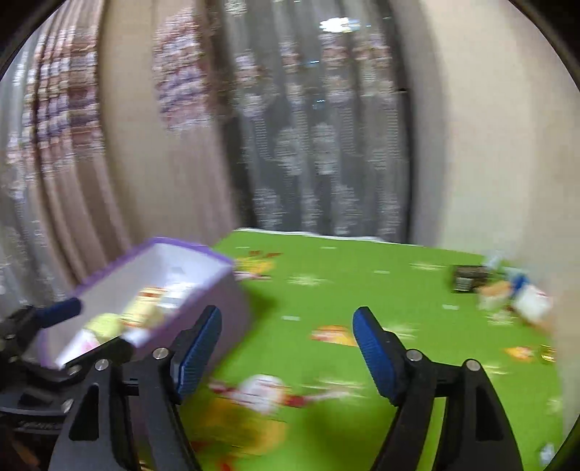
Q: Range to the spot at pixel <303, 310>?
A: about 341 millimeters
Q: Distance between the spot at pixel <328, 124> and the spot at pixel <127, 108> please
A: about 825 millimeters
Q: Guess how far the spot at pixel <340, 354> is from the lens.
A: about 259 millimeters
Q: In the actual world, the spot at pixel <151, 376> is how far from the spot at pixel <310, 157>?
A: about 903 millimeters
Q: From the spot at pixel <270, 57>, how far is the spot at pixel <303, 310>?
A: about 916 millimeters
